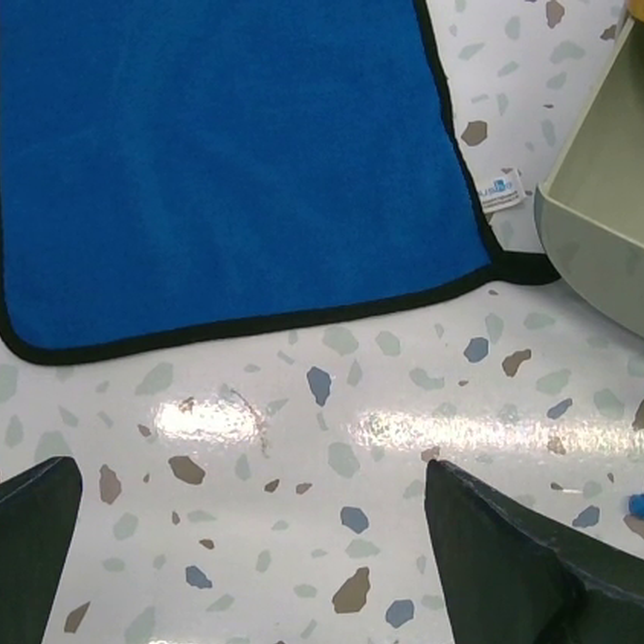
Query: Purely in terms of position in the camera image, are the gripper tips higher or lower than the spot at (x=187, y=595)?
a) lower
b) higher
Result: b
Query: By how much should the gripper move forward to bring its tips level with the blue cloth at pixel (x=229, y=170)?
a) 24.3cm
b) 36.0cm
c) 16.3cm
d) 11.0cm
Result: a
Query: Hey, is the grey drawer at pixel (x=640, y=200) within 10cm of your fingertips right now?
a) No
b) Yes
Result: a
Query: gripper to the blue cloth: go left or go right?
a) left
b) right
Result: a
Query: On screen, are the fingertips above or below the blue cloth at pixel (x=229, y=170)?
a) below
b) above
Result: a
